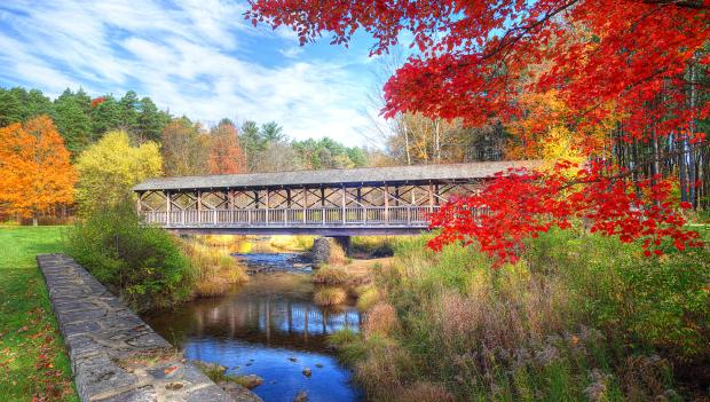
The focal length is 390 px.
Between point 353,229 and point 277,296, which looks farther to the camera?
point 353,229

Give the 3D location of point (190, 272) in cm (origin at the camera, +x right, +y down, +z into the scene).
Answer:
(-536, 232, 1276)

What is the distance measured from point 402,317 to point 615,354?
4007 millimetres

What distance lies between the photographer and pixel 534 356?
4.62 m

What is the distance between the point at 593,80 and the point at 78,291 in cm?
801

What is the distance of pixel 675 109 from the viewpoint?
15.9 feet

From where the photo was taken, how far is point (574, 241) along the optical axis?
6355 millimetres

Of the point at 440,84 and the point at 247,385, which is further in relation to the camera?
the point at 247,385

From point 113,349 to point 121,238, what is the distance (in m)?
7.65

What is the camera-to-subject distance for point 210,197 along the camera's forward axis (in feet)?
105

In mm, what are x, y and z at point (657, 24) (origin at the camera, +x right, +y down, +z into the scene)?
(3030, -1764, 3910)

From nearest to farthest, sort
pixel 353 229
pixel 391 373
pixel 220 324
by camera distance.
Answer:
1. pixel 391 373
2. pixel 220 324
3. pixel 353 229

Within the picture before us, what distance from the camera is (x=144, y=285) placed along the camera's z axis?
34.4 feet

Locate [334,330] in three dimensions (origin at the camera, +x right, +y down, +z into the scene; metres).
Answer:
(-0.49, 3.15, 9.53)

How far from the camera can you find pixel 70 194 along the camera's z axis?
28719mm

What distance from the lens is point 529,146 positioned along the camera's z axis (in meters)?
21.0

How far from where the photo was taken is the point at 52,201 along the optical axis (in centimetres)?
2781

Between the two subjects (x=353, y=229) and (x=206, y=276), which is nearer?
(x=206, y=276)

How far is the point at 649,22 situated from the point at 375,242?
734 inches

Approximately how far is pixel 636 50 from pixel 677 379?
11.9 ft

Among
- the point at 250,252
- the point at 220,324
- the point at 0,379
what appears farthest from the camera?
the point at 250,252

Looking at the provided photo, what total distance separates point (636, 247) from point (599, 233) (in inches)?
76.6

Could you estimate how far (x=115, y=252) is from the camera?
32.8 feet
